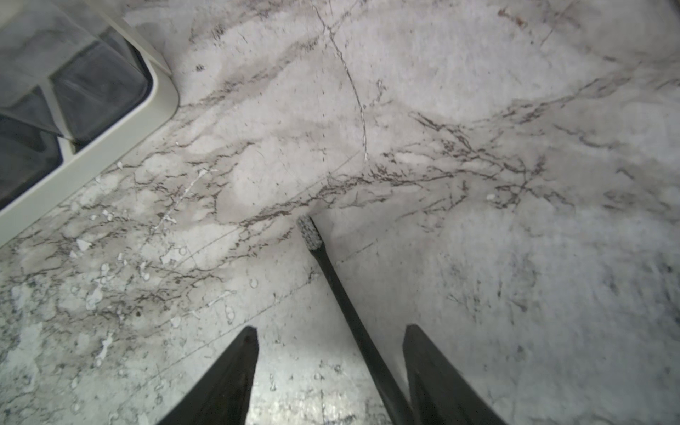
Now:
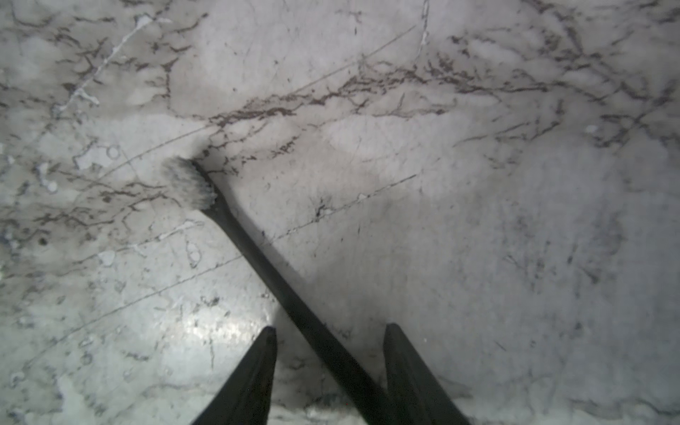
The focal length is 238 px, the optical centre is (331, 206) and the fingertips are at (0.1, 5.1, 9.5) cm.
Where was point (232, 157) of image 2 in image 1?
[253, 245]
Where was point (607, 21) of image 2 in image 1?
[483, 128]
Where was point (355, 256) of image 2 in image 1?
[337, 306]
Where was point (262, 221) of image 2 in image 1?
[273, 286]
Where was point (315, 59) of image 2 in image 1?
[300, 179]
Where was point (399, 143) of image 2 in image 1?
[358, 223]
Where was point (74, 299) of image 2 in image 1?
[154, 353]
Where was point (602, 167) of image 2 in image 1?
[506, 222]
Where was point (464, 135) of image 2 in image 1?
[401, 212]
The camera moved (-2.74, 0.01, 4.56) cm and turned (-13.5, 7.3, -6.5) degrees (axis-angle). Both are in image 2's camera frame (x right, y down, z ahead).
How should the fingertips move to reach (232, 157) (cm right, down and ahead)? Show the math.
Match in image 1: (253, 245)
Lens distortion: small, but non-square pixels can throw off triangulation
Estimated depth ≈ 9.4 cm
Right of the camera = (x − centre x) × depth ÷ focal length = (232 − 331) × 9.4 ÷ 238 = -3.9 cm
Down from the camera = (y − centre y) × depth ÷ focal length = (157 − 206) × 9.4 ÷ 238 = -1.9 cm
Offset = (right, down, depth) − fingertips = (-3.9, -1.9, 9.4) − (0.1, 5.1, 9.5) = (-4.0, -7.0, -0.1) cm
If I closed now, would that point be between the fingertips? no
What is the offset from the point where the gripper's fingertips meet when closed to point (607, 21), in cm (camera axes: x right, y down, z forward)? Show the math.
Match in image 1: (483, 128)
Lens distortion: small
With the camera's turn undone = (483, 128) rotated by (13.5, -7.3, 6.5) degrees = (467, 86)
Parallax in x = 467 − 607 = -140 px
Pixels from centre = 467 − 331 = 136 px
Depth = (focal length × move right − pixels from centre × move ahead) ÷ parallax = (238 × (-2.74) − 136 × 4.56) ÷ (-140) = (-652.12 − 620.16) ÷ (-140) = -1272.28 ÷ (-140) = 9.1 cm
Right of the camera ≈ 10.6 cm
Down from the camera ≈ -6.6 cm
Offset = (right, down, depth) − fingertips = (10.6, -6.6, 9.1) − (0.1, 5.1, 9.5) = (10.5, -11.7, -0.4) cm
If I closed now, would that point be between the fingertips? no
